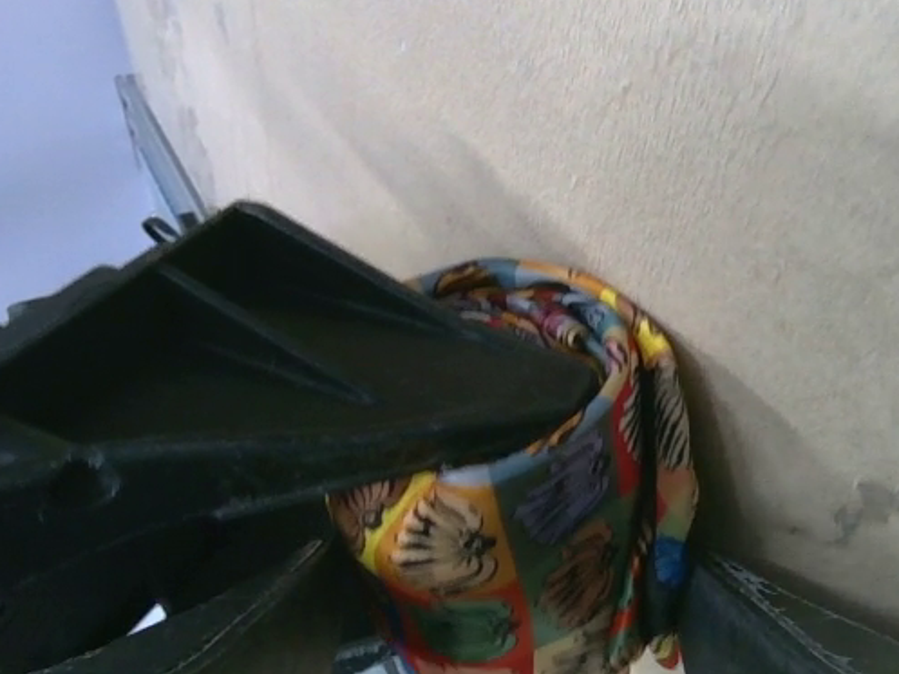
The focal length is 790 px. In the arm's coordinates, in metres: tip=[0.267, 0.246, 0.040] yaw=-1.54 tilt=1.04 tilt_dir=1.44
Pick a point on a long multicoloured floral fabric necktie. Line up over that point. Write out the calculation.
Long multicoloured floral fabric necktie: pixel (520, 550)
Spot straight below the gripper: (502, 541)
Gap right in the picture ~ 0.017 m
Gap up in the picture ~ 0.017 m
Picture right, in the arm's axes = (cos(yaw), sin(yaw)) = (cos(-1.54), sin(-1.54)) = (0.031, -1.000)
Picture up, in the arm's axes = (-sin(yaw), cos(yaw)) = (1.000, 0.031)
Move = gap right * picture right + gap up * picture up = 0.017 * (0.031, -1.000) + 0.017 * (1.000, 0.031) = (0.018, -0.016) m
Target = tip + move = (0.267, 0.246) + (0.018, -0.016) = (0.285, 0.230) m
Length of the move = sqrt(0.018**2 + (-0.016)**2) = 0.024 m
Lined up before moving (within 0.02 m)? 0.024 >= 0.02, so no
